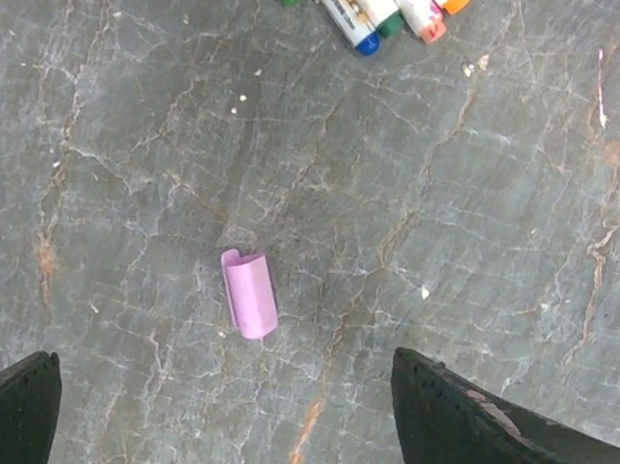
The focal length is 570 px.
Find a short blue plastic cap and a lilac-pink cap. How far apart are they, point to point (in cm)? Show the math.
Short blue plastic cap: at (367, 46), depth ≈ 25.3 cm
Lilac-pink cap: at (243, 268), depth ≈ 27.5 cm
Difference across the image ≈ 11.2 cm
Depth difference = 27.5 - 25.3 = 2.2 cm
Total distance = √(difference across the image² + depth difference²) = √(11.2² + 2.2²) = 11.4 cm
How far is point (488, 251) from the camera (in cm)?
27.8
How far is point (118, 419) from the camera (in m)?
0.329
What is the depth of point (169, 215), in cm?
29.5
